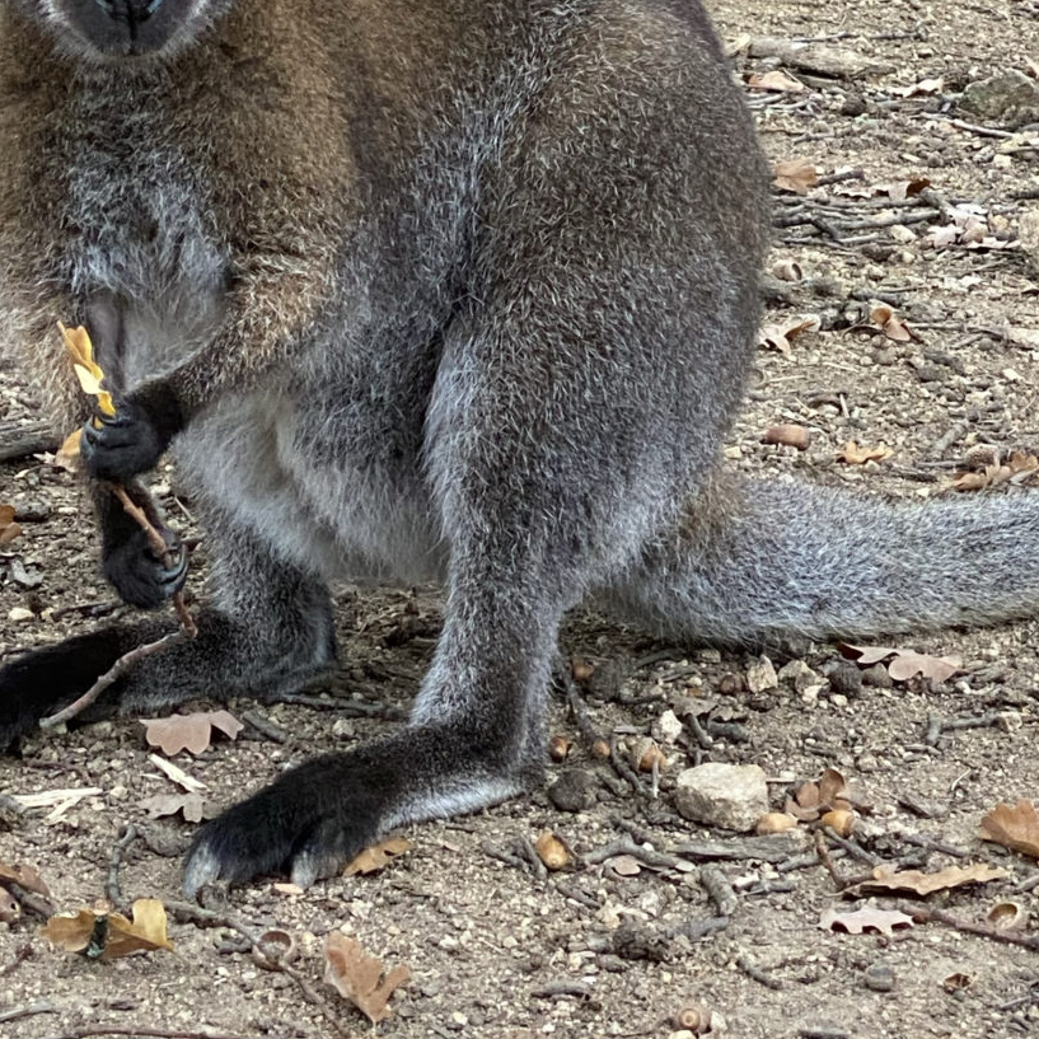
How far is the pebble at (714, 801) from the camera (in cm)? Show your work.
Endpoints: (672, 796), (768, 796)
Actual span ≈ 11.1 cm
Span in pixels = 768 − 672 = 96 px
Focal length ≈ 2840 px
Distance from the camera = focal length × actual span / span in pixels = 2840 × 11.1 / 96 = 328.4 cm
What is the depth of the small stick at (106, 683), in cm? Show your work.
Endpoints: (41, 729), (195, 626)
Actual span ≈ 22.0 cm
Span in pixels = √((195 − 41)² + (729 − 626)²) = 185 px
Distance from the camera = focal length × actual span / span in pixels = 2840 × 22.0 / 185 = 337.7 cm
